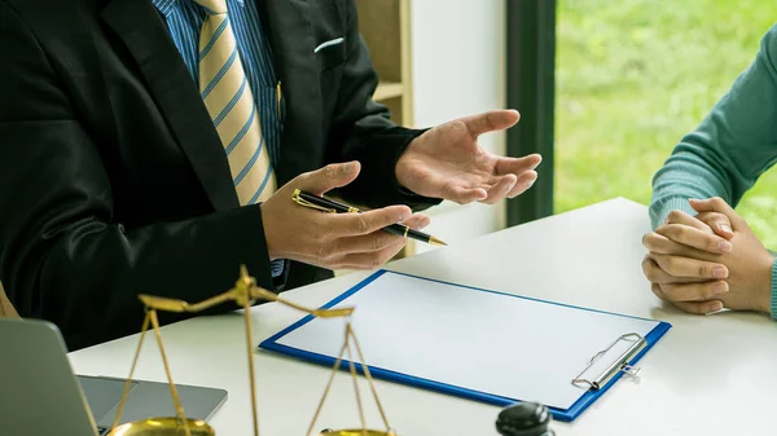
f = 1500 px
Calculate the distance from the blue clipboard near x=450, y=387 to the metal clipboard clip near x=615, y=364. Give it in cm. 13.1
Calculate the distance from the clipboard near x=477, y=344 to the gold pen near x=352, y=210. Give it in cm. 17.0
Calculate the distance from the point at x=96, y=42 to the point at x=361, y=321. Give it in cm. 37.0
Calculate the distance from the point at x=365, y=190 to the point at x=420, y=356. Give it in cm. 40.1
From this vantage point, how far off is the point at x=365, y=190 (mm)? 1542
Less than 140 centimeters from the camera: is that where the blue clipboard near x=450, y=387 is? yep
